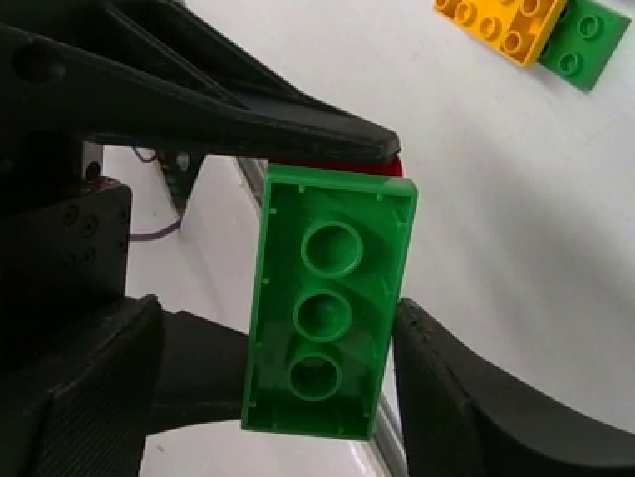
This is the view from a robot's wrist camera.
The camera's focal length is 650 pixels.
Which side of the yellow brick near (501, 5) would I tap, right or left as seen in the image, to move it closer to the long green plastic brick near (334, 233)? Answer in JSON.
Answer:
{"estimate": "right"}
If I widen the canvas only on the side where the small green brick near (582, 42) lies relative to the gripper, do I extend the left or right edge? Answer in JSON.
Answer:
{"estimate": "right"}
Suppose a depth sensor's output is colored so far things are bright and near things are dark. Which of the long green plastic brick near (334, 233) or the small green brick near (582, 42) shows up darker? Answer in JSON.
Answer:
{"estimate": "the long green plastic brick"}
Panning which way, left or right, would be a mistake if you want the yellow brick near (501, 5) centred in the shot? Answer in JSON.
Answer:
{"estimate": "left"}
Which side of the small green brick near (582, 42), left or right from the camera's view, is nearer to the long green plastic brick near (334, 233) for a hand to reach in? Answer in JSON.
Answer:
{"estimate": "left"}
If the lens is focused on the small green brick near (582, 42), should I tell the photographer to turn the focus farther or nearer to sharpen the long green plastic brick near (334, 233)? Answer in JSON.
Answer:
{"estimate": "nearer"}
